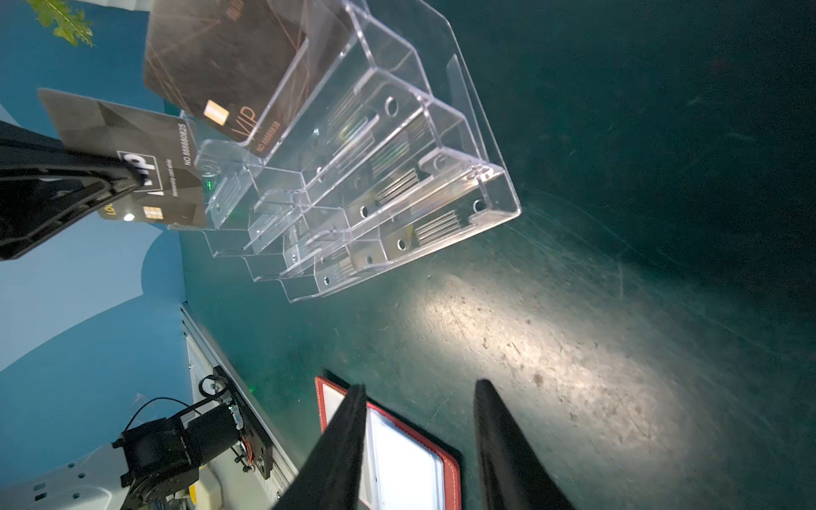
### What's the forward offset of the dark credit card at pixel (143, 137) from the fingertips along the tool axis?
10 cm

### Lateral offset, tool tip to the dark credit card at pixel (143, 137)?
14 cm left

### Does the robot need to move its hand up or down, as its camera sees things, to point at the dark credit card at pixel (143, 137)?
up

